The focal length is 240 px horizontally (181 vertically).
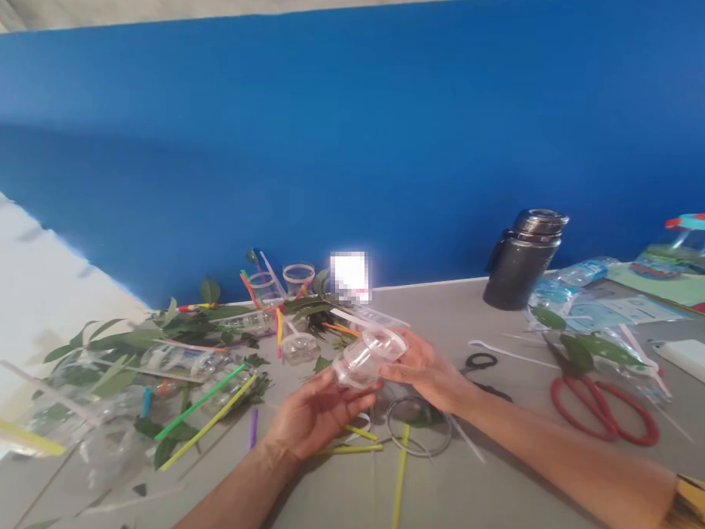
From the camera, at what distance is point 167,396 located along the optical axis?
0.381 m

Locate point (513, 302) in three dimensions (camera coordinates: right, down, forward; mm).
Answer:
(339, 107, 512)

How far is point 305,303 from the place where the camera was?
50.7 cm

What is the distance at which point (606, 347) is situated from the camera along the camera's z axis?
0.360 meters

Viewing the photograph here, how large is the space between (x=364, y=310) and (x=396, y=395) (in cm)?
18.4

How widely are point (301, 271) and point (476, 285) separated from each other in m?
0.413

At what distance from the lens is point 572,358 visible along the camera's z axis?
0.388 metres

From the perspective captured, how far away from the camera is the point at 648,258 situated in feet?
1.836

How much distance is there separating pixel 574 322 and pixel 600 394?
0.185 m

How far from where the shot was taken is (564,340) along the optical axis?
1.283 ft

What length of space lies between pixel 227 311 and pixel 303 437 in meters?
0.427

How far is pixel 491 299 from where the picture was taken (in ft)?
1.785

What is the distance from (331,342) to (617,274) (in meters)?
0.730

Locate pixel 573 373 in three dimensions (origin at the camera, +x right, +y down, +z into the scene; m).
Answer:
(0.344, 0.227, 0.375)

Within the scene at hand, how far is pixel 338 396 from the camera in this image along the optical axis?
0.325 metres

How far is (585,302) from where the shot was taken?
20.89 inches

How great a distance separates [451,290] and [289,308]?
1.246ft

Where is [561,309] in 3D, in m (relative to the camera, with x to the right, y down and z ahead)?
(0.388, 0.113, 0.451)
